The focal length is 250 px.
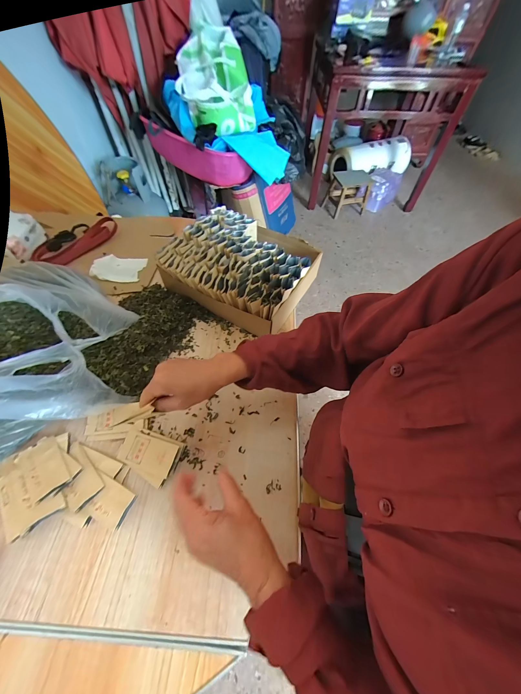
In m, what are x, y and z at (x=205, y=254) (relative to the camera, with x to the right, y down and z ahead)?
(-0.125, -0.213, 0.563)

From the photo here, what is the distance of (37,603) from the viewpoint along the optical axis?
0.34m

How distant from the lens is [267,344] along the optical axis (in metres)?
0.35

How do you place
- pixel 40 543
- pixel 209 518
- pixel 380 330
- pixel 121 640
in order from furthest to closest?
pixel 40 543
pixel 121 640
pixel 380 330
pixel 209 518

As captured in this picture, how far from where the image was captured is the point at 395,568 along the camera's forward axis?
6.66 inches

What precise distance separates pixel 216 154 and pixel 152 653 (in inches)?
52.32

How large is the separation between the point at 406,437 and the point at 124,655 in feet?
1.53

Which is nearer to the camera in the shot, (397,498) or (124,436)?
(397,498)

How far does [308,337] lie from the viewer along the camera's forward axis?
351 millimetres

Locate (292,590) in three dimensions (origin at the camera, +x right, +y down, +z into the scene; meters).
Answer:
(0.029, 0.220, 0.222)

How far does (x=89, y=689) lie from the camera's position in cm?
30.5

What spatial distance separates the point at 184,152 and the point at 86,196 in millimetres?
438

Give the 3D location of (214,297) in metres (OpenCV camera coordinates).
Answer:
(-0.098, -0.106, 0.525)

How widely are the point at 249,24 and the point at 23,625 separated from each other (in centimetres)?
311.1

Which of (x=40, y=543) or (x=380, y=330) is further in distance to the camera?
(x=40, y=543)

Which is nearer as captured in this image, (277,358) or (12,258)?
(277,358)

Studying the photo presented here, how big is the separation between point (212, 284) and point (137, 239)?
41.6 cm

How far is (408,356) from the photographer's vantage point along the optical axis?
0.20 metres

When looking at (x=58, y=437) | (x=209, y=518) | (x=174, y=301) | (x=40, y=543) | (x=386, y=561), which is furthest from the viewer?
(x=174, y=301)

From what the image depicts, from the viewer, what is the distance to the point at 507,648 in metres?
0.11

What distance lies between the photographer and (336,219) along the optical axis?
2188 millimetres

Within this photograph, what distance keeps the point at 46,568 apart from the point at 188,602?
212 millimetres

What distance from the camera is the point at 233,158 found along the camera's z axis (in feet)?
3.23
